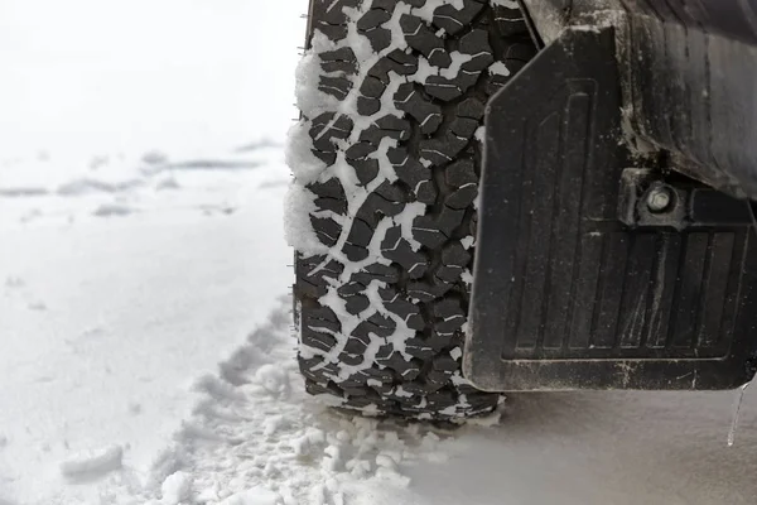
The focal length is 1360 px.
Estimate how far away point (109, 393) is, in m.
2.04
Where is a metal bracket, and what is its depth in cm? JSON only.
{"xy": [675, 202], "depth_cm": 142.8}
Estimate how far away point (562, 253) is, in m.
1.47
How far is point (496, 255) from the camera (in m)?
1.45
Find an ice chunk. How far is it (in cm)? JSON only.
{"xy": [93, 463], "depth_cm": 182.3}
